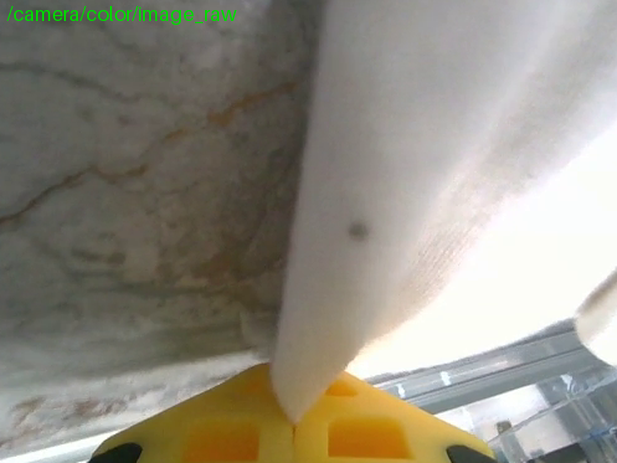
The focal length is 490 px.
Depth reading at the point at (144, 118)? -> 0.046 metres
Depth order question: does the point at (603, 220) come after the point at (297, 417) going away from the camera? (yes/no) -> Yes
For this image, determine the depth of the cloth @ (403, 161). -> 0.059 metres
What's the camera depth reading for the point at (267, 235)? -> 0.069 metres
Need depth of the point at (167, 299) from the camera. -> 0.074 metres
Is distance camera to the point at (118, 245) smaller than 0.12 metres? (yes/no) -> Yes
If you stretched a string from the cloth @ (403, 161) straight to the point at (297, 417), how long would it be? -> 0.039 metres
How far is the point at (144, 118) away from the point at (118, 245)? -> 0.020 metres
